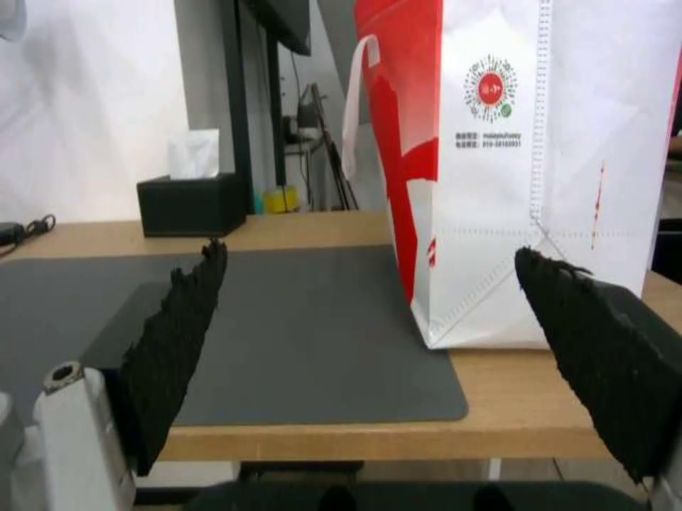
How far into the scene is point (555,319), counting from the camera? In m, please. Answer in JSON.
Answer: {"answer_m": 0.11}
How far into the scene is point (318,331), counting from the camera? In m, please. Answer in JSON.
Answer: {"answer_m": 0.43}
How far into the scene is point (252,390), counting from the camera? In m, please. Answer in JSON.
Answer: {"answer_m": 0.34}
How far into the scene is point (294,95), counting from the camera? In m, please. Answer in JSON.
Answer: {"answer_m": 2.87}
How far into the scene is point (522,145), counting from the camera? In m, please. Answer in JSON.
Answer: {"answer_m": 0.32}
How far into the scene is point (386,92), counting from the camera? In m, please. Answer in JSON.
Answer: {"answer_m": 0.38}
